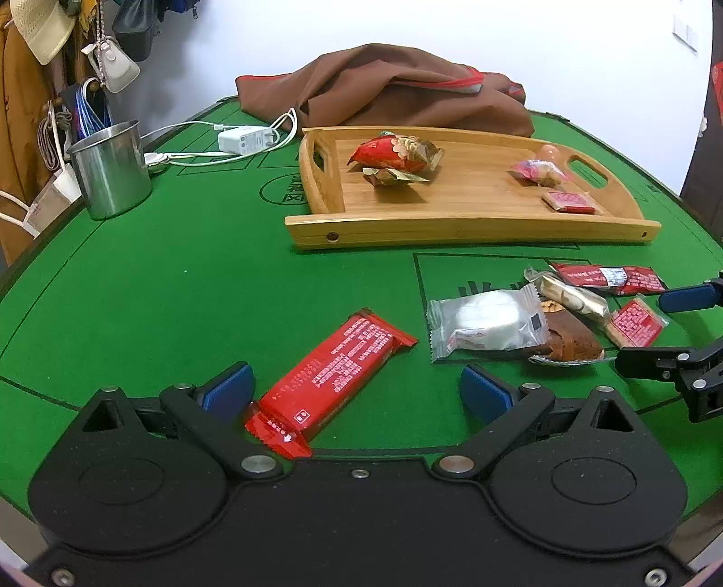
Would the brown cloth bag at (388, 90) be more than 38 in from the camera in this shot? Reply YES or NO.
NO

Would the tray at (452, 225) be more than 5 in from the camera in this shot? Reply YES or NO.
YES

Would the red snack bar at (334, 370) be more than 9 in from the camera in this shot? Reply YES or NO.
NO

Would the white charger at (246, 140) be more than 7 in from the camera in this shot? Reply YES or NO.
YES

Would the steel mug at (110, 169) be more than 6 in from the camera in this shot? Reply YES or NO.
YES

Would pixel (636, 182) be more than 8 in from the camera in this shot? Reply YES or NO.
YES

